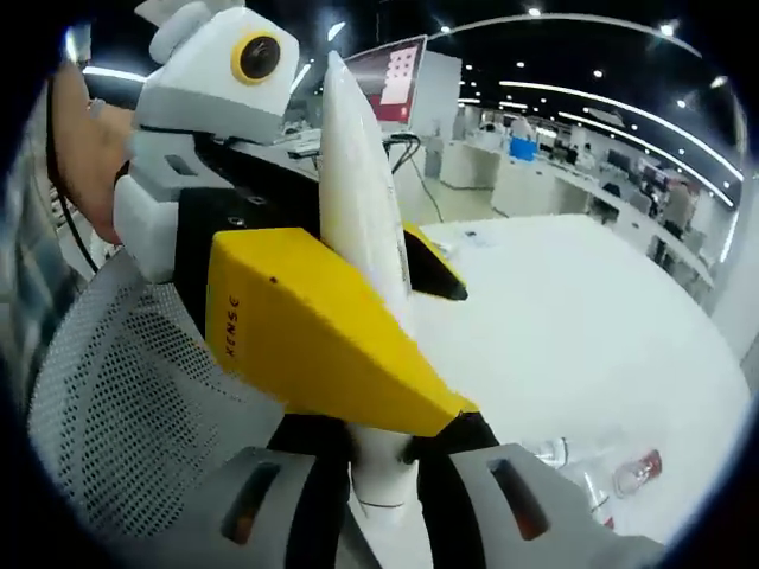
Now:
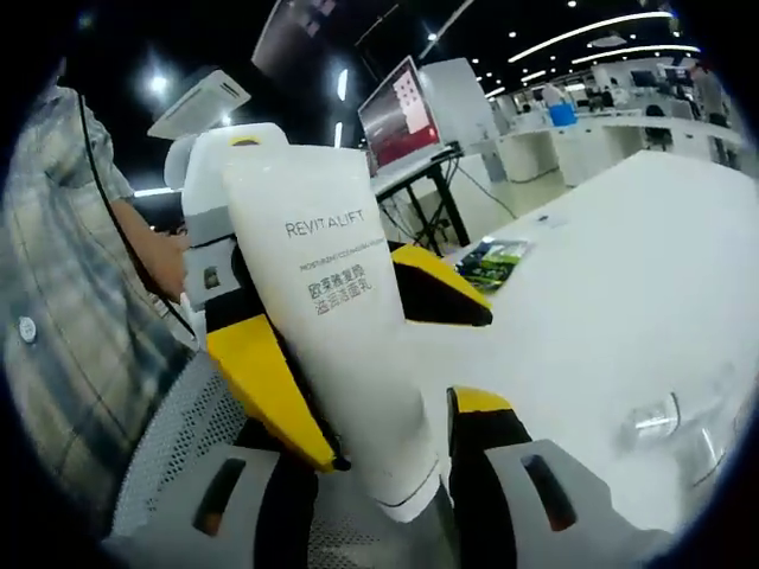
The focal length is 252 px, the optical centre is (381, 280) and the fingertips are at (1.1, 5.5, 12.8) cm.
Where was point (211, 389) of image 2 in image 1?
[100, 335]
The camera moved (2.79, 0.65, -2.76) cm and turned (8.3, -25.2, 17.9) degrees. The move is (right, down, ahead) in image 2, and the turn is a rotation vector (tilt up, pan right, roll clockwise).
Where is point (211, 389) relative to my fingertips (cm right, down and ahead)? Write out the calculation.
In image 1: (100, 335)
Lens distortion: too large to triangulate
Estimated depth ≈ 13.5 cm
Right of the camera ≈ -12.0 cm
Down from the camera ≈ 7.7 cm
From the fingertips = (right, down, depth) - fingertips = (-12.0, 7.7, 13.5) - (1.1, 5.5, 12.8) = (-13.1, 2.2, 0.7) cm
Would the fingertips close on that exact spot? no
